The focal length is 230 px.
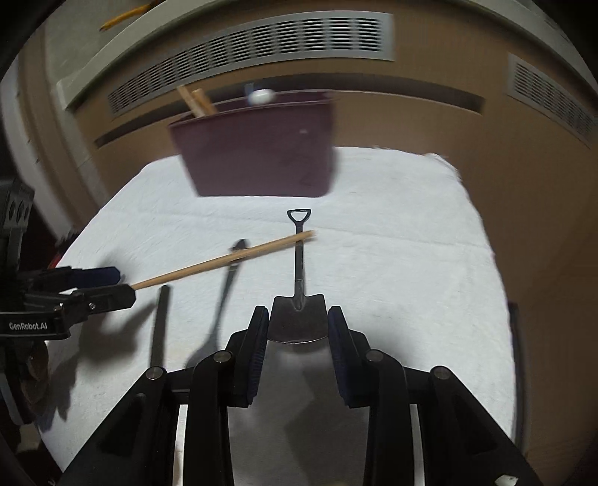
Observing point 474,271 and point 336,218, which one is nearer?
point 474,271

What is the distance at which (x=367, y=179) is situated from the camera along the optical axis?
0.260m

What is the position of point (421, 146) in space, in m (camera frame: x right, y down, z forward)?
(0.197, -0.170, 0.298)

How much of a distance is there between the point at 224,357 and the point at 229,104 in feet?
0.964

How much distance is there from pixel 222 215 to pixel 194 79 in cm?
27.7

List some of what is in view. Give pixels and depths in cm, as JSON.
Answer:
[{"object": "holder", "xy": [258, 150], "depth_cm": 21.3}, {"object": "flat black utensil", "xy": [159, 325], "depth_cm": 15.7}, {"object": "small dark shovel-shaped spoon", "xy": [298, 254], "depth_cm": 19.2}]

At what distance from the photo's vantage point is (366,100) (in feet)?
0.890

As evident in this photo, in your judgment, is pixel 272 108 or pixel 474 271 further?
pixel 272 108

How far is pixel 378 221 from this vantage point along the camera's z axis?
0.208 metres

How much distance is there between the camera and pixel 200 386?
6.2cm

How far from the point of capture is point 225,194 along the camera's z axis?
0.881 feet

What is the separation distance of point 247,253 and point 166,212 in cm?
15.8

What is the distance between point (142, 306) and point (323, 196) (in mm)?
215

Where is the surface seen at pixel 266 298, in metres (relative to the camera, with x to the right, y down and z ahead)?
(-0.023, 0.033, 0.167)

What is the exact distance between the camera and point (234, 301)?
16.8 centimetres

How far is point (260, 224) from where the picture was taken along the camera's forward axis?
225 mm

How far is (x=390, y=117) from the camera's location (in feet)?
0.921

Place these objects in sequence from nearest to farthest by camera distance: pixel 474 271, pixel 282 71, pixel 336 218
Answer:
pixel 474 271 < pixel 336 218 < pixel 282 71
